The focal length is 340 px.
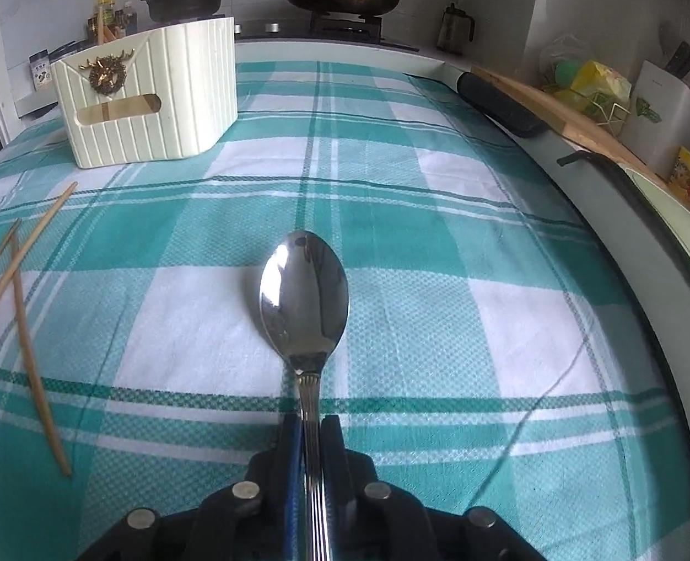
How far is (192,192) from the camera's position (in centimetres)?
22.6

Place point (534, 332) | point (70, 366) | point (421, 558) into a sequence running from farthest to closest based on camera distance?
point (534, 332), point (70, 366), point (421, 558)

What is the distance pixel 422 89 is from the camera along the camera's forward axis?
546 mm

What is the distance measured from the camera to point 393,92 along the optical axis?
48.9cm

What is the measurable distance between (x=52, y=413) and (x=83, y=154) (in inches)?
10.57

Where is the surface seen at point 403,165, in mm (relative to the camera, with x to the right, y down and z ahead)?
(53, -103, 286)

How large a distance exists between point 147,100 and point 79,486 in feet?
0.92

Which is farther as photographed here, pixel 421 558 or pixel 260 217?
pixel 260 217

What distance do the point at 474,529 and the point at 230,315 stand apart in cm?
13.6

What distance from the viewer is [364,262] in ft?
0.63

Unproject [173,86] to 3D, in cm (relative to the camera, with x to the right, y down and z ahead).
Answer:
(-12.9, -16.3, 21.5)

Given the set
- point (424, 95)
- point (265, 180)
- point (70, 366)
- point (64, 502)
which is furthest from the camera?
point (424, 95)

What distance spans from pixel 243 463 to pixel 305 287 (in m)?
0.08

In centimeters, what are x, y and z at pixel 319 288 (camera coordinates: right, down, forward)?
(-1.1, 0.3, 15.2)

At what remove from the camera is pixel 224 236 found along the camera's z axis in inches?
7.66

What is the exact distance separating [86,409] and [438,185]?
28.4cm

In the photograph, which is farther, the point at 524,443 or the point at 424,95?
the point at 424,95

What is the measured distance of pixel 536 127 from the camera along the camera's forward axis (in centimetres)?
32.2

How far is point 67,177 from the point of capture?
9.74 inches

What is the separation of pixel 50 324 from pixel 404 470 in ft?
0.64

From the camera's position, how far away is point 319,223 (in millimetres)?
212

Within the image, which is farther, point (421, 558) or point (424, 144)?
point (424, 144)

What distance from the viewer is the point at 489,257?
21.1 cm
